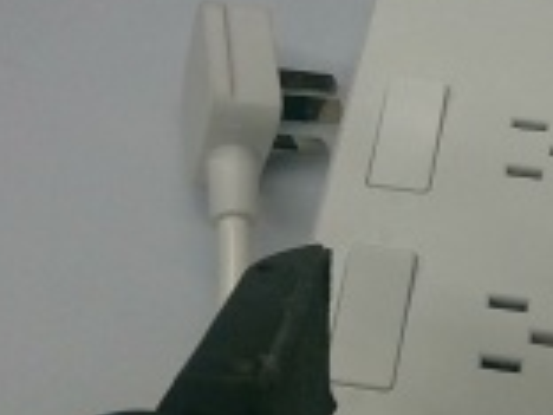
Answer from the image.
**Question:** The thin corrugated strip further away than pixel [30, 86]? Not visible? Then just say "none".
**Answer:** none

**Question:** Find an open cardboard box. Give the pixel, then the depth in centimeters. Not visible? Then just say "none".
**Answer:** none

